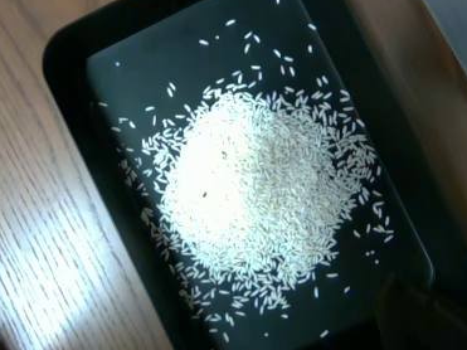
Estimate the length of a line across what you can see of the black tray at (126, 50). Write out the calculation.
True size ≈ 19.7 cm
Edge pixels: (126, 246), (400, 111)
Size in pixels = √((400 − 126)² + (246 − 111)²) = 305 px
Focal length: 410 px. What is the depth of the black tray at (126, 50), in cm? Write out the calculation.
Depth = focal length × true size ÷ size in pixels = 410 × 19.7 ÷ 305 = 26.5 cm
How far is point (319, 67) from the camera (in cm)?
27.9
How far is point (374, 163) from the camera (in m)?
0.278
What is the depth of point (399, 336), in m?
0.083
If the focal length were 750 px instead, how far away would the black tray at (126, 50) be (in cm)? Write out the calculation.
Depth = focal length × true size ÷ size in pixels = 750 × 19.7 ÷ 305 = 48.4 cm
